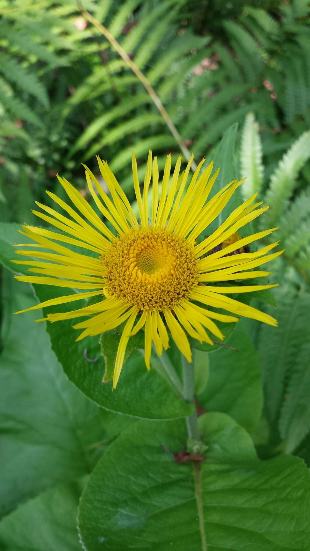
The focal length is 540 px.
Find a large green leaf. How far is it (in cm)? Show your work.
Pixel: (131, 380)
Edges: (34, 286), (183, 416)
Apparent size = √((183 - 34)² + (416 - 286)²) = 198 px
Physical size ≈ 7.1 cm
Depth = focal length × physical size / apparent size = 540 × 7.1 / 198 = 19.4 cm
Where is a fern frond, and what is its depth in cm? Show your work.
Pixel: (251, 157)
Edges: (250, 197), (251, 113)
Apparent size = √((251 - 250)² + (197 - 113)²) = 84 px
Physical size ≈ 4.3 cm
Depth = focal length × physical size / apparent size = 540 × 4.3 / 84 = 27.6 cm
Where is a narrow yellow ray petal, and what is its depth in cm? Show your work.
Pixel: (61, 300)
Edges: (14, 312), (101, 291)
Apparent size = √((101 - 14)² + (312 - 291)²) = 89 px
Physical size ≈ 2.7 cm
Depth = focal length × physical size / apparent size = 540 × 2.7 / 89 = 16.4 cm
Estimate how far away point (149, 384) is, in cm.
19.9
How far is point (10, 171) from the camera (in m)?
0.391
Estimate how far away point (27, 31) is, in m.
0.337
